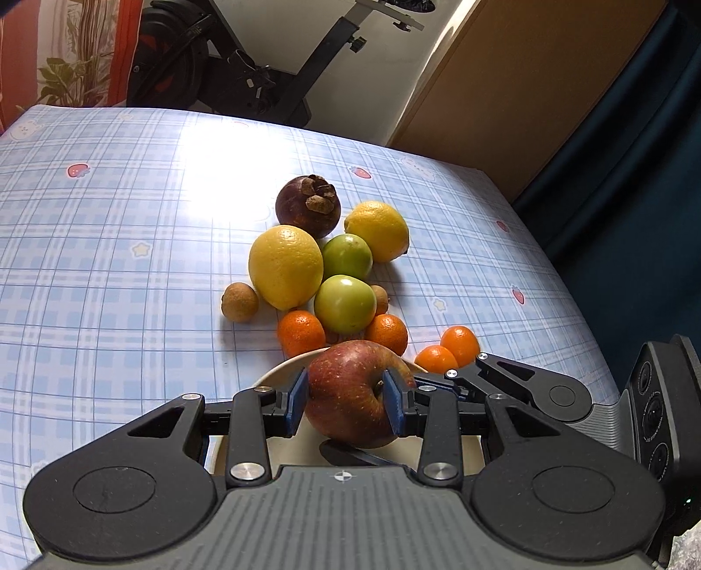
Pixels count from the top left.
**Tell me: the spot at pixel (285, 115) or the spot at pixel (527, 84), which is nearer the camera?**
spot at pixel (527, 84)

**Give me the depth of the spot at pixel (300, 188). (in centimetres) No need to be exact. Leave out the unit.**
27

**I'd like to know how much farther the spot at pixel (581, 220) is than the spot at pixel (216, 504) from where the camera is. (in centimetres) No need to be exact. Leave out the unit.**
49

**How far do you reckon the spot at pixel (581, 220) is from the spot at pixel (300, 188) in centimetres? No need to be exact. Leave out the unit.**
60

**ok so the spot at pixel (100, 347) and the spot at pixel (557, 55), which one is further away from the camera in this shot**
spot at pixel (557, 55)

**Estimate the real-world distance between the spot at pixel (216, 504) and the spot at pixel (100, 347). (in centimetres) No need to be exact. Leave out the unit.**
19

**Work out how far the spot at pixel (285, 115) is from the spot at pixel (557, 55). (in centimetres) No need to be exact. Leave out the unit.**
80

